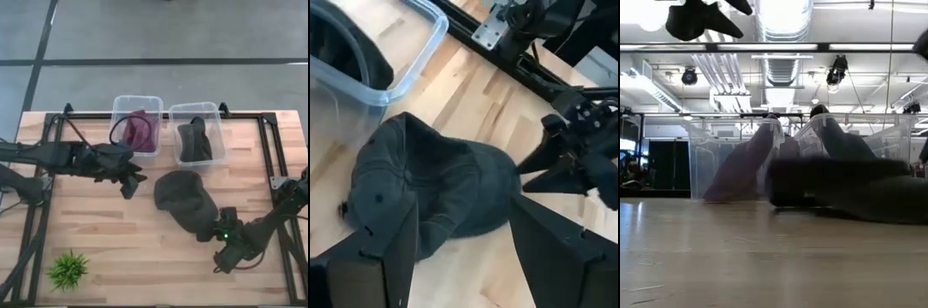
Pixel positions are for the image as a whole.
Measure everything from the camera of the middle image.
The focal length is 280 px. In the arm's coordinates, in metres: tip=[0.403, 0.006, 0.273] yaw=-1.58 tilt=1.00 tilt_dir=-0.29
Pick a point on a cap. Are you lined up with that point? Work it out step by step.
Cap: at (424, 183)
Spot straight below the gripper: (356, 297)
Offset right in the image: about 0.064 m
Offset up in the image: about 0.146 m
Image right, in the arm's axes = (cos(yaw), sin(yaw)) = (cos(-1.58), sin(-1.58)) = (-0.009, -1.000)
Image up, in the arm's axes = (-sin(yaw), cos(yaw)) = (1.000, -0.009)
Move = offset right * image right + offset up * image up = 0.064 * (-0.009, -1.000) + 0.146 * (1.000, -0.009) = (0.145, -0.065) m
New position = tip + move = (0.403, 0.006) + (0.145, -0.065) = (0.548, -0.059) m
Distance to move = sqrt(0.145^2 + (-0.065)^2) = 0.159 m
Lined up (within 0.02 m)? 0.159 >= 0.02, so no
